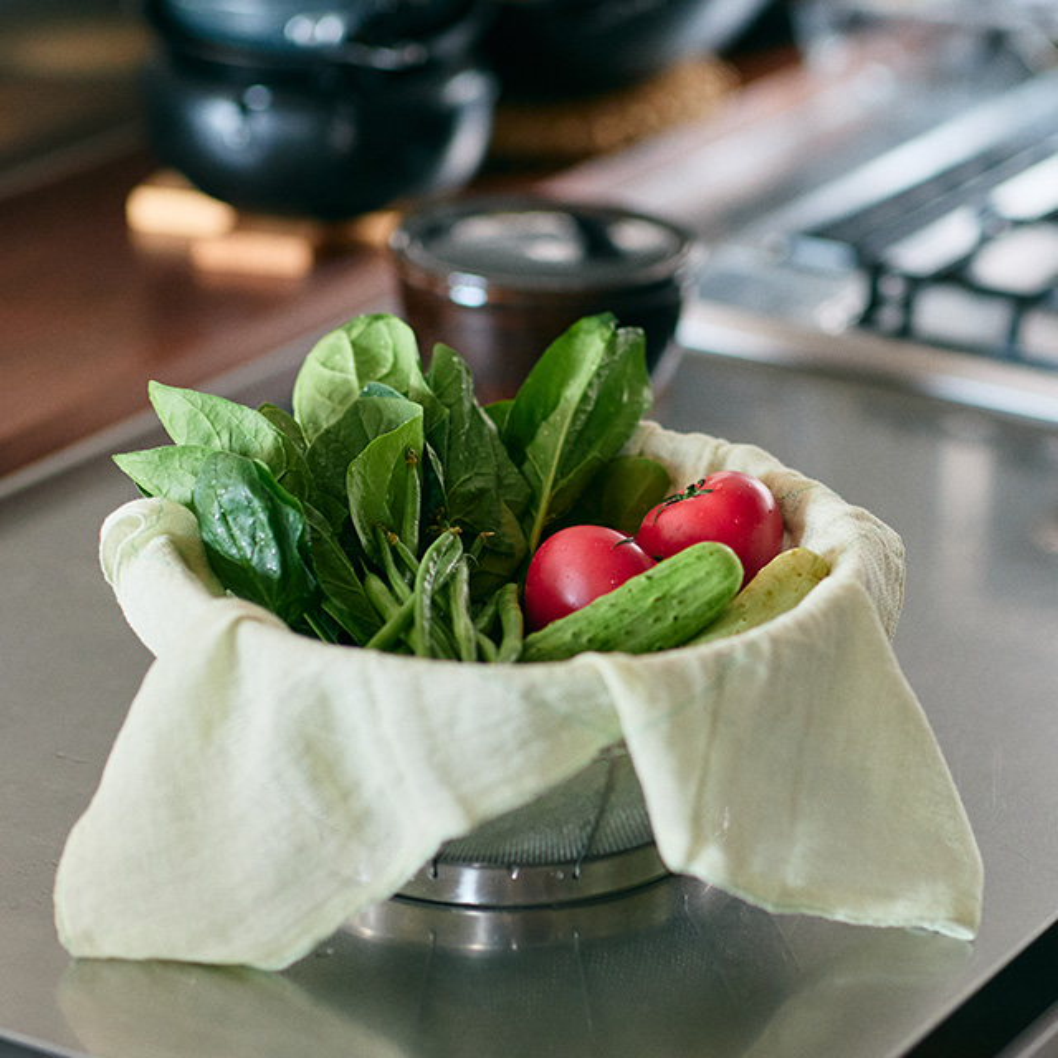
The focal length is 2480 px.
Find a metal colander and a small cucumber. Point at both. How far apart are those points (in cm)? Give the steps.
Metal colander: pixel (552, 845), depth ≈ 81.8 cm
Small cucumber: pixel (647, 609), depth ≈ 79.6 cm
Offset across the image ≈ 8.4 cm
Depth offset = 81.8 − 79.6 = 2.2 cm
Distance = √(offset across the image² + depth offset²) = √(8.4² + 2.2²) = 8.7 cm
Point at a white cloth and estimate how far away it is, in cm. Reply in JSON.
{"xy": [458, 748], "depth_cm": 74.6}
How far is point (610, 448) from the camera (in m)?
0.93
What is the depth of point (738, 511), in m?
0.85
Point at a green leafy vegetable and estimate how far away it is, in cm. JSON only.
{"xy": [576, 414], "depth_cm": 91.9}
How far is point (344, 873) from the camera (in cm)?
76.8
